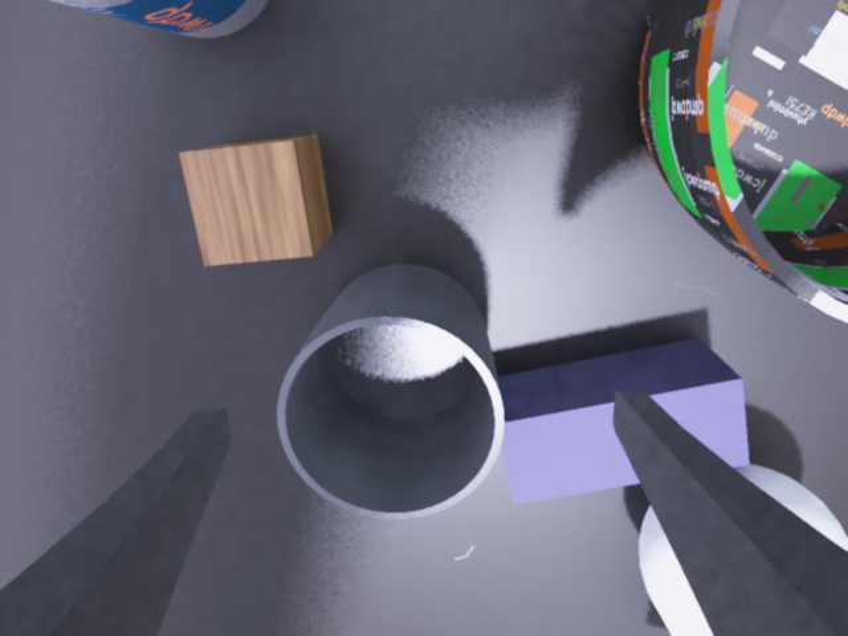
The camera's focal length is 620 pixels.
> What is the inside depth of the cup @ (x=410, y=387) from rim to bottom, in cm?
4.8 centimetres.
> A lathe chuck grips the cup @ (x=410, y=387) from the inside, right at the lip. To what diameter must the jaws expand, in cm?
5.0 centimetres.
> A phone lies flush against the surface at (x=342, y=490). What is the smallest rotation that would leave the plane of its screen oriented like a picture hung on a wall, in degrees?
0°.
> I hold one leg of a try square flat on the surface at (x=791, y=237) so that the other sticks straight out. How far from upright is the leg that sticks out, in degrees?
77°.
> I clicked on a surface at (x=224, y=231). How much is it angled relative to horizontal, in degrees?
0°.
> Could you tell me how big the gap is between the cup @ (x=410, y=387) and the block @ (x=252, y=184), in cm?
1.4 centimetres.
